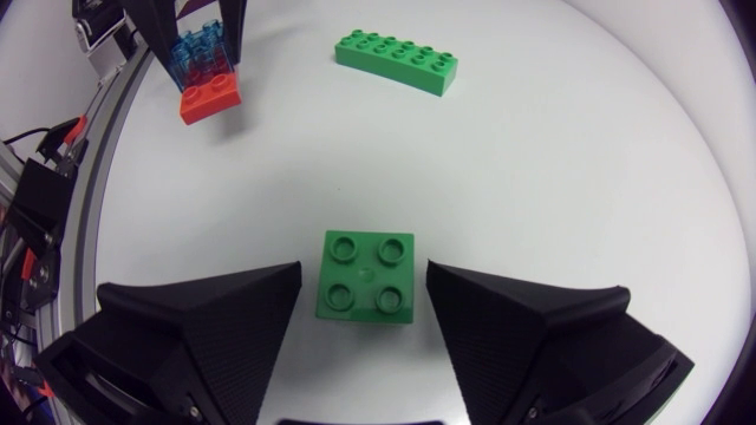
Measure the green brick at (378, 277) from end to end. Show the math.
Real size ≈ 3.1 cm
Endpoints: (320, 275), (412, 279)
Size in pixels = √((412 - 320)² + (279 - 275)²) = 92 px
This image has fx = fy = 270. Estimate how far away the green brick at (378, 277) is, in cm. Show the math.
Depth = focal length × real size / size in pixels = 270 × 3.1 / 92 = 9.1 cm
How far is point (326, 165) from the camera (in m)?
0.16
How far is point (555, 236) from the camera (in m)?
0.13
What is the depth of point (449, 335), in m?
0.09
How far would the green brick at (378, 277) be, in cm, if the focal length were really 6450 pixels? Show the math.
Depth = focal length × real size / size in pixels = 6450 × 3.1 / 92 = 217.3 cm
